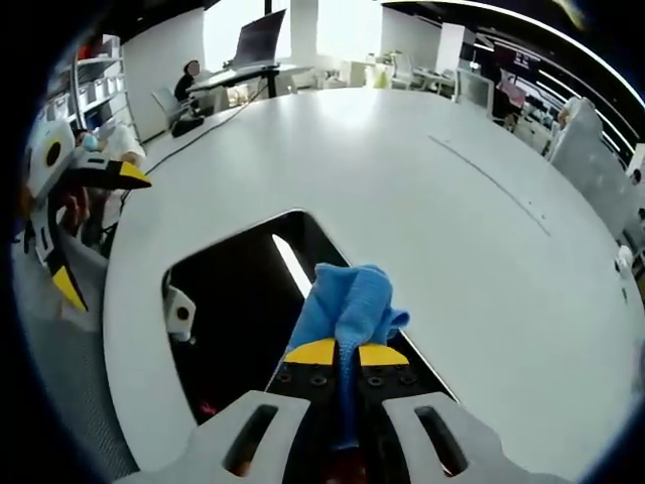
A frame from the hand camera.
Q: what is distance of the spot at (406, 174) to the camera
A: 25.9 cm
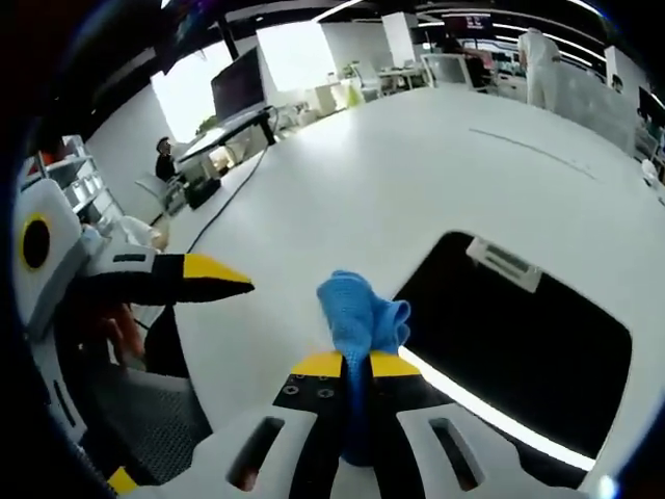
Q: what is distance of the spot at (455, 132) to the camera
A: 34.3 cm
